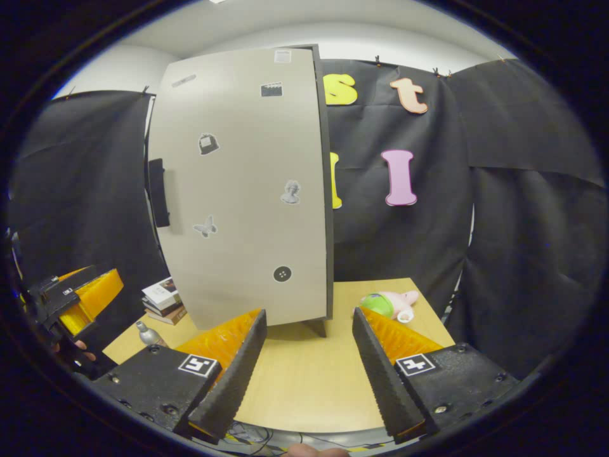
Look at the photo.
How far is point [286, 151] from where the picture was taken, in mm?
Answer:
382 millimeters
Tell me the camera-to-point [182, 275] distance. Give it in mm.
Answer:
389 millimeters
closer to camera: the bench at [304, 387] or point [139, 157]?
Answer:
the bench at [304, 387]
